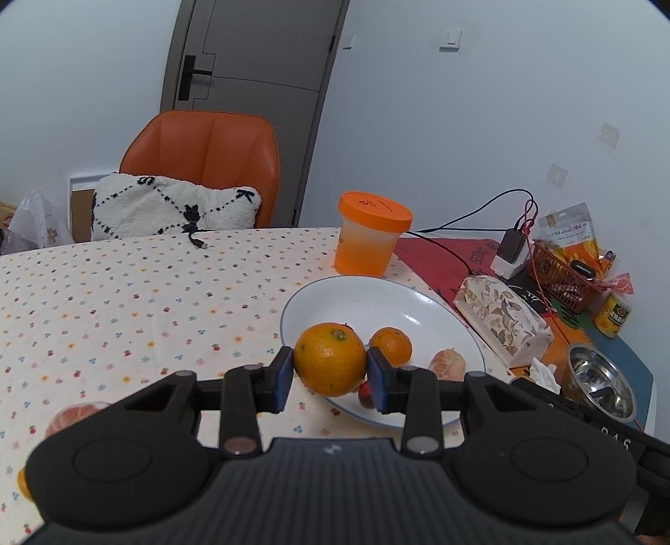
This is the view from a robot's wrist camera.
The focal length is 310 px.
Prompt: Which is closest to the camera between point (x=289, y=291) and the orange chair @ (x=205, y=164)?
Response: point (x=289, y=291)

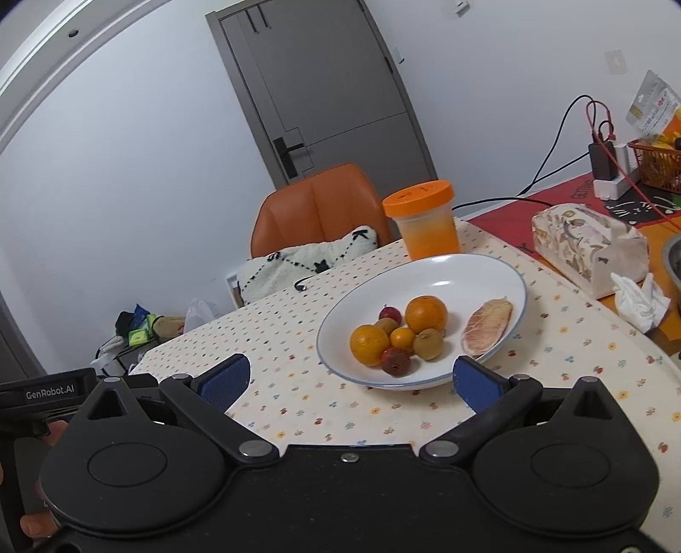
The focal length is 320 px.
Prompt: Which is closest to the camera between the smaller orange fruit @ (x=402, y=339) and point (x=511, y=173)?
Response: the smaller orange fruit @ (x=402, y=339)

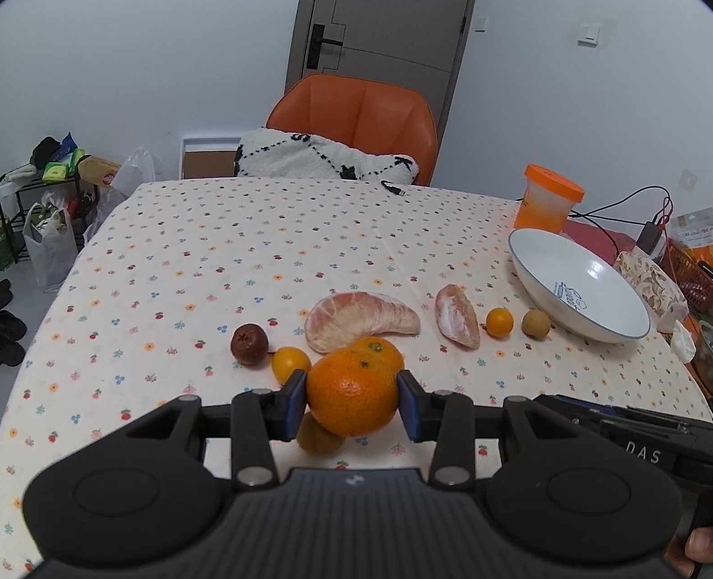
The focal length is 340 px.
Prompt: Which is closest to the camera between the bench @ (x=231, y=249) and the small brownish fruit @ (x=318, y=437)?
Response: the small brownish fruit

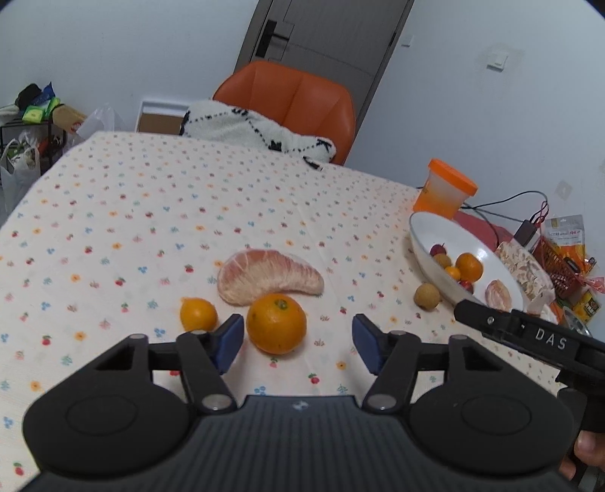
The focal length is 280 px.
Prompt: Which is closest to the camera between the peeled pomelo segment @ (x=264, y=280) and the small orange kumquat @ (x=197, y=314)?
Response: the small orange kumquat

